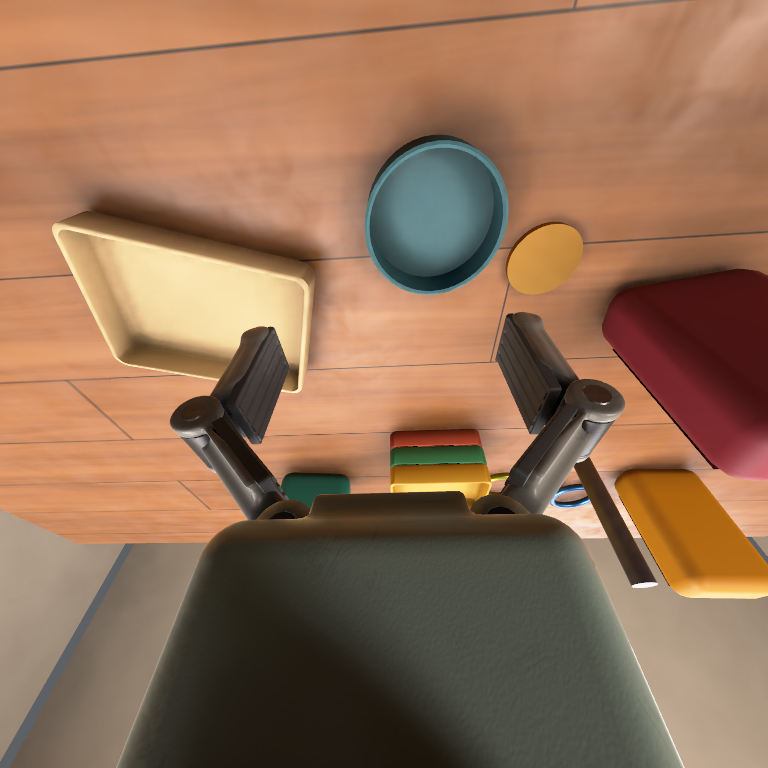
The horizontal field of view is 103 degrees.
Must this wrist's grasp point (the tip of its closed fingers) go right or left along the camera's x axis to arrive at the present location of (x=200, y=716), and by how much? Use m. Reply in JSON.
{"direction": "left", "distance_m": 0.026}

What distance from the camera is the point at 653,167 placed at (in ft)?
0.612

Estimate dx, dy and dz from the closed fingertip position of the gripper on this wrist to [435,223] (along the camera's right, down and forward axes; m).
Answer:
(0.033, -0.091, 0.072)

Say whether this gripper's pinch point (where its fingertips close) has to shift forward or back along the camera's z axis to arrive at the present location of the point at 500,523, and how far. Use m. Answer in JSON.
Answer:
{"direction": "back", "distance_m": 0.081}

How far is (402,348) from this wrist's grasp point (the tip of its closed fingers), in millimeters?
154

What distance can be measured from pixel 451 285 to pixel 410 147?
0.085 metres

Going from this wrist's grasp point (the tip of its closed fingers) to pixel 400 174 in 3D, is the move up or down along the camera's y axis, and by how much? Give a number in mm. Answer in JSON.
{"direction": "up", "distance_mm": 111}

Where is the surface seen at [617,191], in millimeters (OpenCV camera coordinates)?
(151, -124, 196)

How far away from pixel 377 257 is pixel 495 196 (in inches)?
3.26

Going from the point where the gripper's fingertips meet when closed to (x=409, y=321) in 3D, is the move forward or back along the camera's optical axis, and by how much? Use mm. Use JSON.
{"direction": "forward", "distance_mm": 131}

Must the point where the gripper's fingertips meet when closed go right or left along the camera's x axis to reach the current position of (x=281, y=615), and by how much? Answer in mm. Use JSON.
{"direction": "left", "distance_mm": 18}

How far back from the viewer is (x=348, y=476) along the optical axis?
46.0 cm

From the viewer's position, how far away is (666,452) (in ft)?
1.329

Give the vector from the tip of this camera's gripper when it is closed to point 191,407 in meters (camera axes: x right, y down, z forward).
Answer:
(-0.063, 0.026, -0.040)

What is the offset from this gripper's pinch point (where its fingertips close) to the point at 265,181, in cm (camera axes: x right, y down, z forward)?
(-7.9, -11.1, 5.9)

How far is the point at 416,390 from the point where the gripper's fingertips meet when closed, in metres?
0.196

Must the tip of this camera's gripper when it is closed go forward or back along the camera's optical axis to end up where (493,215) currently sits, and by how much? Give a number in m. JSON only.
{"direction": "forward", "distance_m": 0.066}

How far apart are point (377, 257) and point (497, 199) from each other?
8.2cm

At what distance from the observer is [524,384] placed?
0.365ft

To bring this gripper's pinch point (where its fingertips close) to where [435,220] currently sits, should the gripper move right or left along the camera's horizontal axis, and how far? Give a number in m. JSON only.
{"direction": "right", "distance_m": 0.033}
